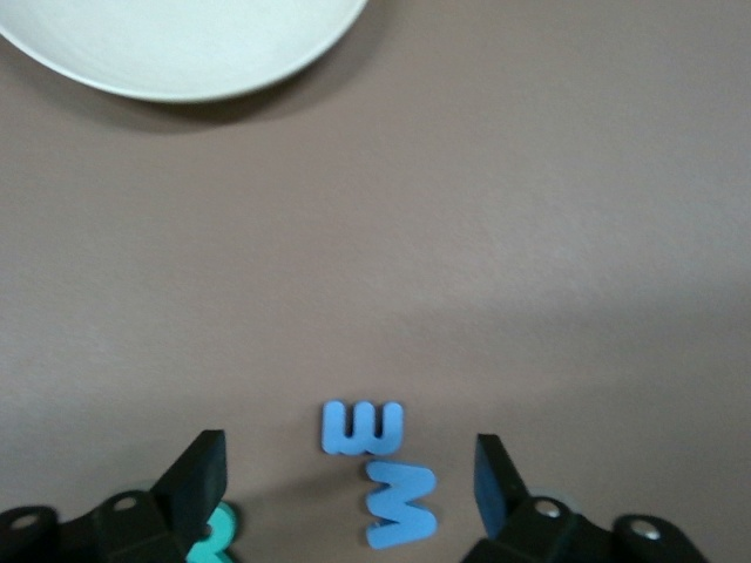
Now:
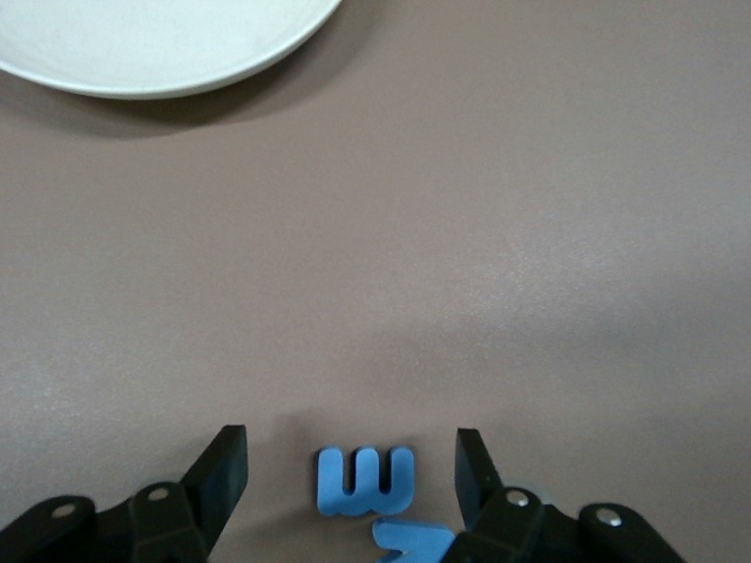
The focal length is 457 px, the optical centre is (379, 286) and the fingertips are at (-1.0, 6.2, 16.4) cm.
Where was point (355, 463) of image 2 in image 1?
[354, 414]
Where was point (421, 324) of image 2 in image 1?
[412, 301]
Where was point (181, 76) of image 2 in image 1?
[212, 83]
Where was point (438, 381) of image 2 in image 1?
[427, 350]
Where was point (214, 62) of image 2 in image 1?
[241, 71]
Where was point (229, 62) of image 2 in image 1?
[255, 72]
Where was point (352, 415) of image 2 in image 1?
[353, 375]
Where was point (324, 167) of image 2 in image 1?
[334, 164]
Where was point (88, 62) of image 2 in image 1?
[131, 66]
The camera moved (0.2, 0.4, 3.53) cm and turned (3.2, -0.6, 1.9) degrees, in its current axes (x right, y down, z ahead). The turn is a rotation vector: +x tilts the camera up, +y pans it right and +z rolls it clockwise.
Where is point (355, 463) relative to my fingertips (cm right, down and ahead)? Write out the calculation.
In image 1: (354, 414)
Lens distortion: small
Without the rotation = (354, 414) rotated by (-3.2, 0.6, -1.9) degrees = (363, 443)
Shift in y = 443 - 463 = -20 px
Pixels from centre = 443 - 286 = 157 px
Depth = (focal length * move down - pixels from centre * move ahead) / shift = (457 * 0.4 - 157 * 3.53) / (-20) = (182.8 - 554.21) / (-20) = -371.41 / (-20) = 18.6 cm
Right of the camera = (x - centre x) * depth / focal length = (355 - 379) * 18.6 / 457 = -1.0 cm
Down from the camera = (y - centre y) * depth / focal length = (463 - 286) * 18.6 / 457 = 7.2 cm
Offset = (right, down, depth) - fingertips = (-1.0, 7.2, 18.6) - (-1.0, 6.2, 16.4) = (0.0, 1.0, 2.2) cm
Between the fingers? no
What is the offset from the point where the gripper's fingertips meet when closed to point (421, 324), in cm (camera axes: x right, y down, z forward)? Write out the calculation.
In image 1: (412, 301)
Lens distortion: small
Without the rotation = (412, 301) rotated by (-3.2, 0.6, -1.9) degrees = (418, 325)
Shift in x = 418 - 421 = -3 px, too small to triangulate
Depth ~ 19.3 cm
Right of the camera = (x - centre x) * depth / focal length = (421 - 379) * 19.3 / 457 = 1.8 cm
Down from the camera = (y - centre y) * depth / focal length = (324 - 286) * 19.3 / 457 = 1.6 cm
Offset = (right, down, depth) - fingertips = (1.8, 1.6, 19.3) - (-1.0, 6.2, 16.4) = (2.8, -4.6, 2.9) cm
Between the fingers? no
